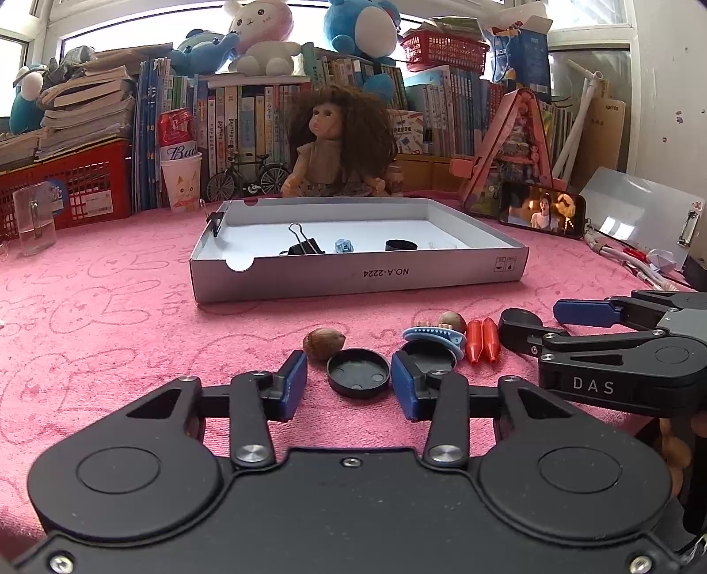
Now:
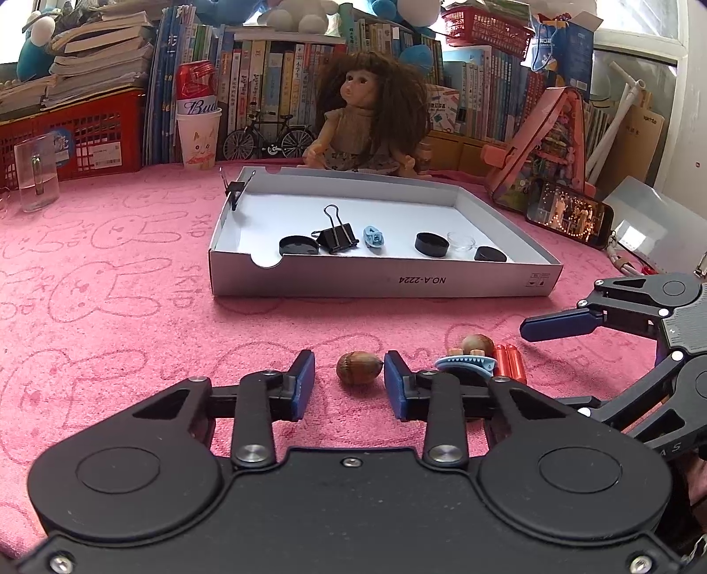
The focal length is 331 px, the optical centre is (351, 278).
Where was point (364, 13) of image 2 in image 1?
[325, 50]
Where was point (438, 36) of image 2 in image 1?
[398, 64]
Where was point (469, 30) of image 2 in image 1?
[426, 53]
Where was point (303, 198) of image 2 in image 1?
[281, 225]
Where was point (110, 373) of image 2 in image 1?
[103, 367]
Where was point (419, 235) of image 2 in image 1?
[388, 242]
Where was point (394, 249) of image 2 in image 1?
hidden
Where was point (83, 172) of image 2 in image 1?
[78, 221]
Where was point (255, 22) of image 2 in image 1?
[226, 70]
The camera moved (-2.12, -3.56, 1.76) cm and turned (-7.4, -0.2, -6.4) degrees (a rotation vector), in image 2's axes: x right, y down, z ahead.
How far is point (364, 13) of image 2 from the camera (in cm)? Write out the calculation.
In image 1: (325, 50)
Lens distortion: too large to triangulate
Estimated depth ≈ 50.3 cm
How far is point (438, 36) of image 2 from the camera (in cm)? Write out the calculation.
In image 1: (398, 64)
Lens distortion: too large to triangulate
Estimated depth ≈ 61.8 cm
